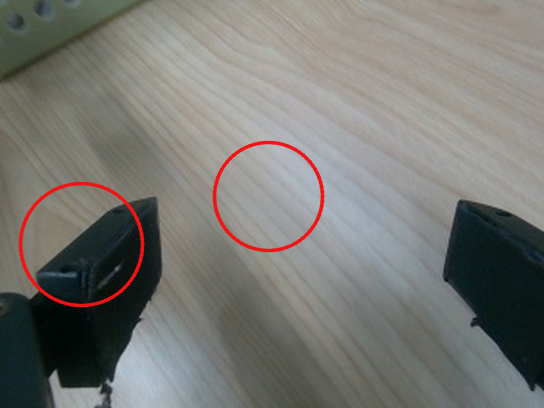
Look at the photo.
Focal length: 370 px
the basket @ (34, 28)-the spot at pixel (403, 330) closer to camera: The spot at pixel (403, 330)
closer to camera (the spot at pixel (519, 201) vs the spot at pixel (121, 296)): The spot at pixel (121, 296)
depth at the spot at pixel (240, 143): 159 mm
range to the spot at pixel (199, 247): 137 mm
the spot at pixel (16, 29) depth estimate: 185 mm
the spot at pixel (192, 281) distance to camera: 131 mm
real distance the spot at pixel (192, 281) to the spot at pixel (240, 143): 62 mm
